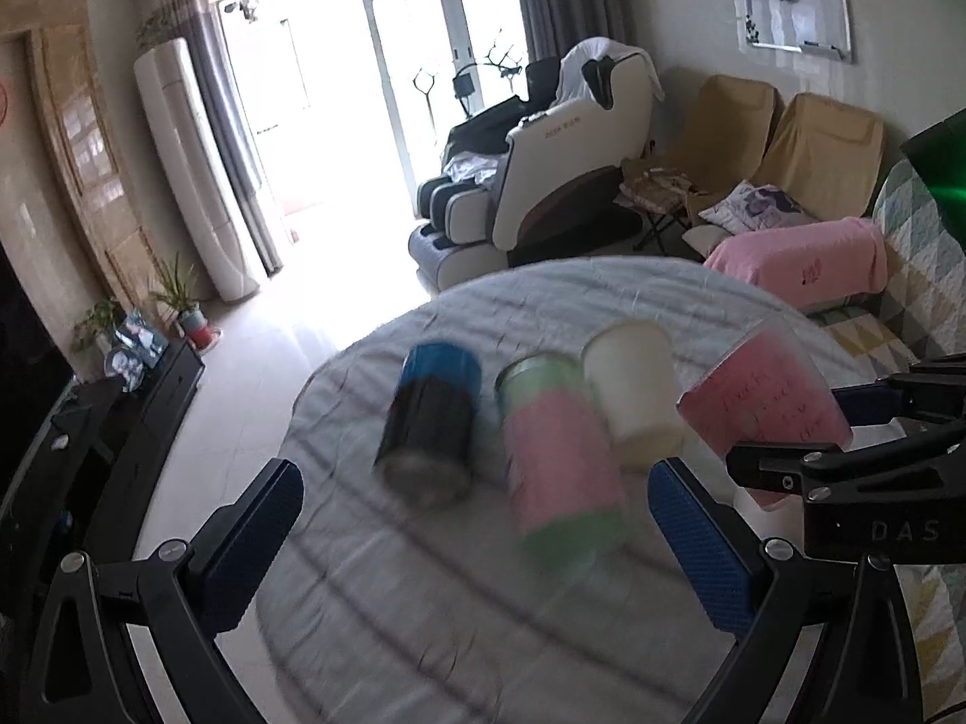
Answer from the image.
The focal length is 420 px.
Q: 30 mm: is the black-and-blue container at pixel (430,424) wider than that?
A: Yes.
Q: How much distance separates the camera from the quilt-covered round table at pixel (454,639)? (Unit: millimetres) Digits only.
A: 190
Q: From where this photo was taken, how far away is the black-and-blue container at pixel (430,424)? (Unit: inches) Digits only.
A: 10.1
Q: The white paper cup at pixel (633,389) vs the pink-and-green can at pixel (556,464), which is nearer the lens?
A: pink-and-green can
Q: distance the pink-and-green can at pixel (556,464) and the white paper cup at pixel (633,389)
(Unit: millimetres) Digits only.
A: 80
